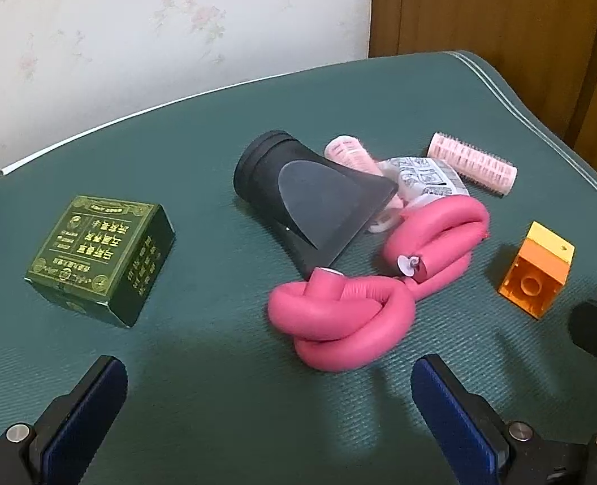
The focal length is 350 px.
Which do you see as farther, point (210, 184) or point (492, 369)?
point (210, 184)

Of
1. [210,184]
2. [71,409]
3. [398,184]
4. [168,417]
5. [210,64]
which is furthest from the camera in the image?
[210,64]

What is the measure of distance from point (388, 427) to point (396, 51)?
58.2cm

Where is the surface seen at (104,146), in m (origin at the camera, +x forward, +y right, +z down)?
(0.256, -0.162, -0.083)

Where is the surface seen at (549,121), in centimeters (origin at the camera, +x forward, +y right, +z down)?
(33.4, 31.4, -15.0)

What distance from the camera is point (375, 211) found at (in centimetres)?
18.4

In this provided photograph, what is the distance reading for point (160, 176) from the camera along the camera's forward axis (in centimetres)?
23.7

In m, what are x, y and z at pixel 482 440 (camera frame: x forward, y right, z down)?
(0.065, 0.045, 0.046)

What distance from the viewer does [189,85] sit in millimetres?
499

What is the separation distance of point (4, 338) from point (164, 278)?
0.114 metres

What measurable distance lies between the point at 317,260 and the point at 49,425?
144 millimetres

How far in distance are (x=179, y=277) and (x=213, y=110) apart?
0.538 ft

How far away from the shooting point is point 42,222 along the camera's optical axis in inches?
8.13

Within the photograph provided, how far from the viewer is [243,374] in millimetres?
153

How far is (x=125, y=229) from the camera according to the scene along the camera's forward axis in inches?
6.63

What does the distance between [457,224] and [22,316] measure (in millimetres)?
259

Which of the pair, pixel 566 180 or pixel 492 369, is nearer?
pixel 492 369

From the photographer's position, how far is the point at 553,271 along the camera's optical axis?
0.149 metres

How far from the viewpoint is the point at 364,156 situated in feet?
0.731

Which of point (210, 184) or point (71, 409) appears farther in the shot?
point (210, 184)

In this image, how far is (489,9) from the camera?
333 mm

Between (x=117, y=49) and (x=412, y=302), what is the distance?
50.3 centimetres

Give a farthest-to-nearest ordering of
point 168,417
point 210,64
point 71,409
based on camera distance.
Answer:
point 210,64 → point 168,417 → point 71,409
